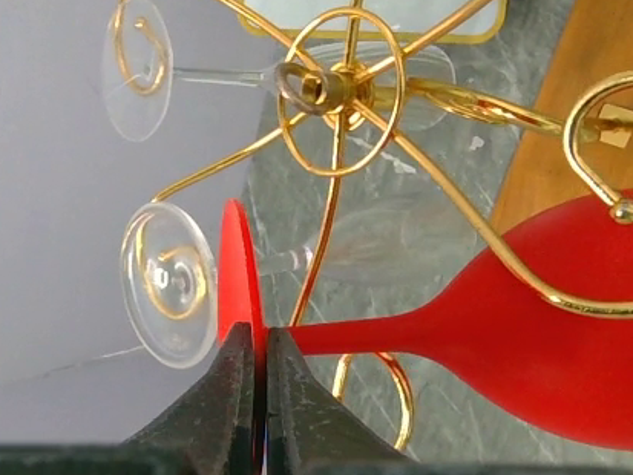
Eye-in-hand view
Input: Where along the depth axis is pixel (x=419, y=362), counting from the camera?
1) 0.303 m 2) 0.582 m
Output: 2
Input: Looking at this photo, what's the depth of pixel (x=210, y=89)?
1) 0.644 m 2) 0.260 m 3) 0.409 m
Output: 1
Input: Could you estimate how far pixel (x=446, y=452) is from the camera?
1) 0.272 m 2) 1.191 m 3) 0.569 m
Output: 3
Input: From the camera, how far is pixel (x=313, y=147)?
1) 1.133 m 2) 0.653 m
Output: 2
Input: What's the range from the camera to pixel (x=94, y=383)?
1) 0.919 m 2) 0.646 m 3) 0.454 m 4) 0.319 m
Output: 2
